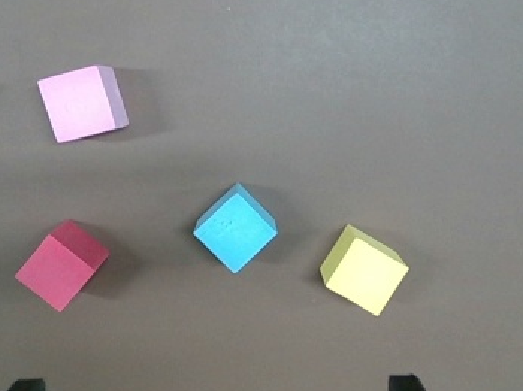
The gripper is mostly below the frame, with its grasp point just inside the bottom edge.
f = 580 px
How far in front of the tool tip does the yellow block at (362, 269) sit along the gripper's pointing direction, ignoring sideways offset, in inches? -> 15.9 in ahead.
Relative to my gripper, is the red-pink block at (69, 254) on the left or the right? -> I'd say left.
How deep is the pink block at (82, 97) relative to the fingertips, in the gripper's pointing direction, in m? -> The pink block at (82, 97): 0.398 m.
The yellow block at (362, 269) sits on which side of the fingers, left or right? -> Hmm, right.
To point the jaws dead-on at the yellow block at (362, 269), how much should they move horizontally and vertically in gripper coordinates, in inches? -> In the gripper frame, pointing the fingers straight at the yellow block at (362, 269) calls for a shift of 4.7 in to the right and 3.3 in down.
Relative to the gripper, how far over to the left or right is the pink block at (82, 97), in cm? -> From here, 15.1 cm to the left.
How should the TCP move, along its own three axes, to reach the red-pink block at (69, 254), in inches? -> It's 6.8 in to the left, 2.6 in down and 16.0 in forward.
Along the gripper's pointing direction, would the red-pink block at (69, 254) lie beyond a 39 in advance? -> No.
